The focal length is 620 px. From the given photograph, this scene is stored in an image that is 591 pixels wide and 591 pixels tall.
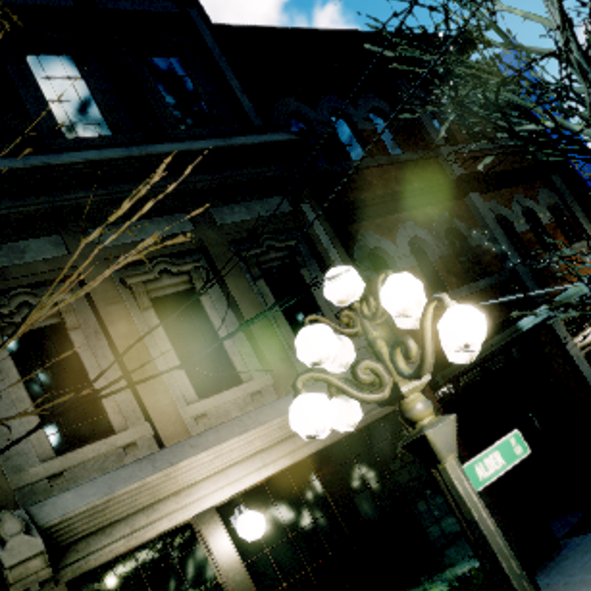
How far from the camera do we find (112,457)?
6500 millimetres

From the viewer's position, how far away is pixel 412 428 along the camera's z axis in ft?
11.1

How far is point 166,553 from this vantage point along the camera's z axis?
6203 mm

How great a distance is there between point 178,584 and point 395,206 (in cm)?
703

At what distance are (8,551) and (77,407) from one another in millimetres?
4034

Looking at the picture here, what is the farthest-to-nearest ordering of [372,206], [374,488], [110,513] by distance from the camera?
[372,206] > [374,488] > [110,513]

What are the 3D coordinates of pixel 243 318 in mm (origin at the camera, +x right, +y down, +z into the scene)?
(-623, 309, 7835)

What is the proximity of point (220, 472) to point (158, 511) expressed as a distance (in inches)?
29.7

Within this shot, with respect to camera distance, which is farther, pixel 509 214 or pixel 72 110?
pixel 509 214

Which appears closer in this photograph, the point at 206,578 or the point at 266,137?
the point at 206,578

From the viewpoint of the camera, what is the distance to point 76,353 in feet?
22.6

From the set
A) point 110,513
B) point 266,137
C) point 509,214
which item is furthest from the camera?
point 509,214

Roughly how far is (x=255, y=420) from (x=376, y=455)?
185cm

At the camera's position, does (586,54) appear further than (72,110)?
No

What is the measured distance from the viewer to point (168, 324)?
7.54m

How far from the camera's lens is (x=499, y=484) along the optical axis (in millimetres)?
8988

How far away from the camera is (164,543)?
246 inches

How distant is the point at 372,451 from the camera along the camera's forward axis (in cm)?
781

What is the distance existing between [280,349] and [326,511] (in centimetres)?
205

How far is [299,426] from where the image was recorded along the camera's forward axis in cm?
307

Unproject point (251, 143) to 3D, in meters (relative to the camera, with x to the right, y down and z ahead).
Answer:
(-0.59, -2.14, 9.04)

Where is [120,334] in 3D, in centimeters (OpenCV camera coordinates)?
(-190, 45, 701)

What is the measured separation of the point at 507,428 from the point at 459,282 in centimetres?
287
